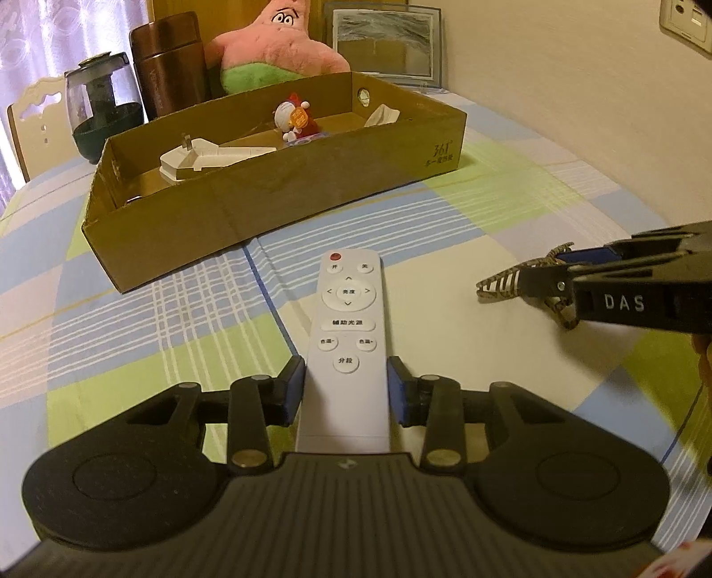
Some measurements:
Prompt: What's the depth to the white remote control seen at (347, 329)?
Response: The white remote control seen at (347, 329) sits about 16.7 cm away.

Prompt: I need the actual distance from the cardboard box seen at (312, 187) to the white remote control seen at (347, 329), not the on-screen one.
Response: My estimate is 12.4 cm.

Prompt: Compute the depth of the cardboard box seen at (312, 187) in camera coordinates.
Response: The camera is 24.2 cm from the cardboard box seen at (312, 187).

